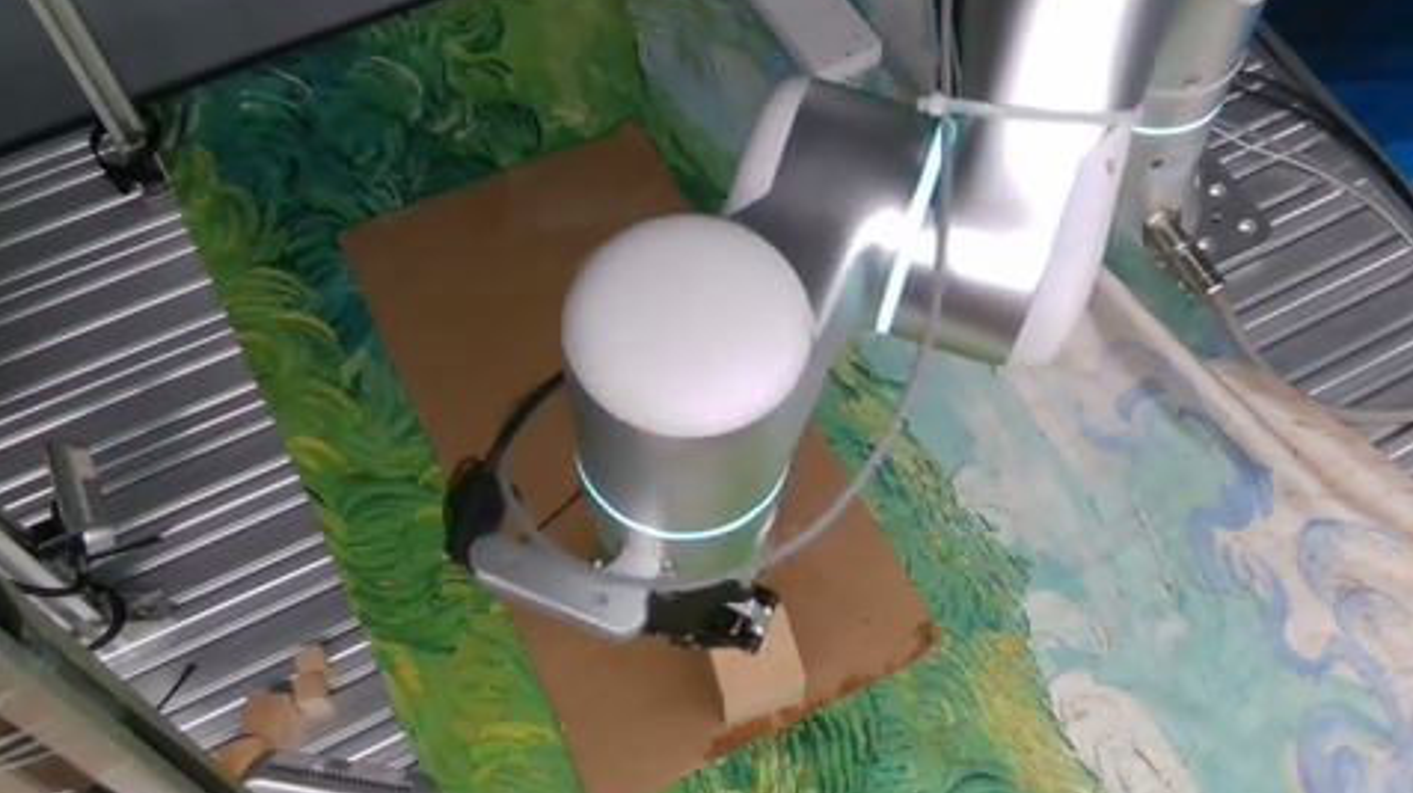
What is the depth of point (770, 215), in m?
0.500
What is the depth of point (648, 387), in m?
0.477
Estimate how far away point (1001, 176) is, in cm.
57.0
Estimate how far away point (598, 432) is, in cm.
53.2
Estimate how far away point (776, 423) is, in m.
0.527
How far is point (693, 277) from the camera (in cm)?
48.1
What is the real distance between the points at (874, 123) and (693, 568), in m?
0.222
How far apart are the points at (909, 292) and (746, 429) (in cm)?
11.8
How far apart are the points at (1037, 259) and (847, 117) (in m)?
0.101
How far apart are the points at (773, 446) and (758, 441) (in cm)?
2.1
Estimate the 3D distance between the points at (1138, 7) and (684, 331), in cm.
23.9
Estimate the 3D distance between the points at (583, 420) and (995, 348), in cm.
18.6
